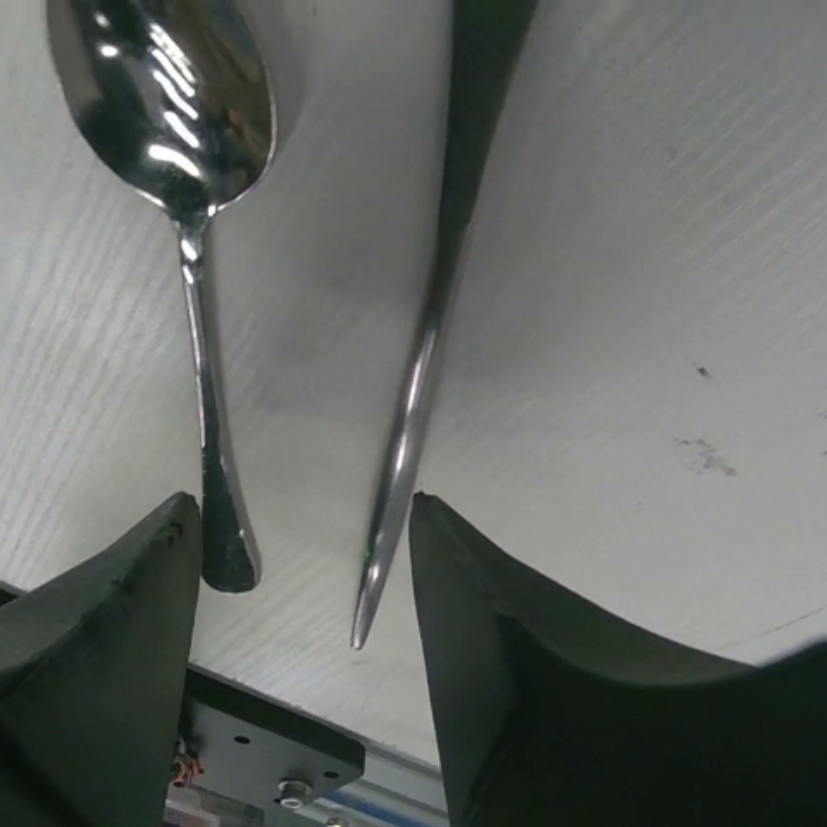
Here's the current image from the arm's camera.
Measured against the claw, the spoon near column 161, row 68 lies left.
Moving straight along its axis, the tool tip reaches the level of the spoon near column 161, row 68 after three centimetres.
